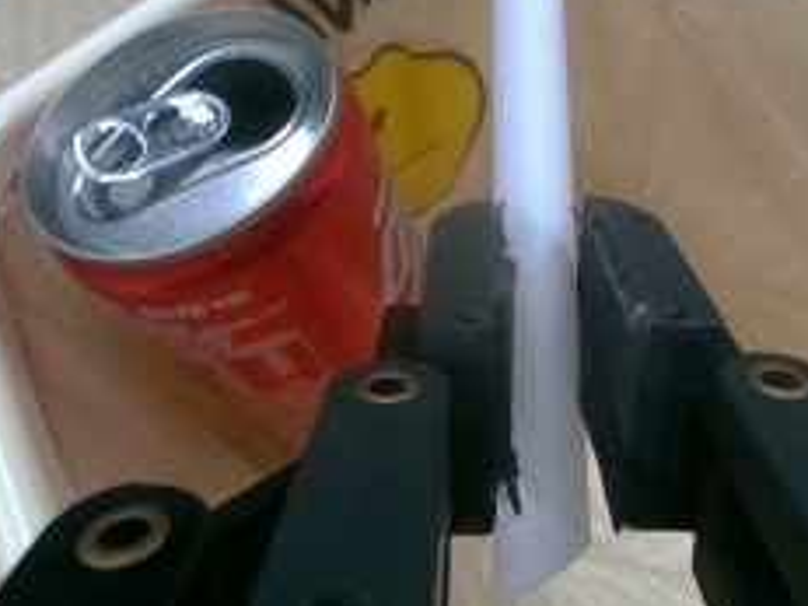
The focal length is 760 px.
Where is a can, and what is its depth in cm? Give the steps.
Location: (215, 204)
Edge pixels: (140, 320), (338, 71)
Span in the image = √((338 - 140)² + (320 - 71)²) = 318 px
Physical span ≈ 5.1 cm
Depth = focal length × physical span / span in the image = 760 × 5.1 / 318 = 12.2 cm
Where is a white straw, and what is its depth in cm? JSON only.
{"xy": [522, 113], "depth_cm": 10.2}
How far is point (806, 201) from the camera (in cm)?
17.0
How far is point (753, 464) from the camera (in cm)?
6.2
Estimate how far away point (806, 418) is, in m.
0.064
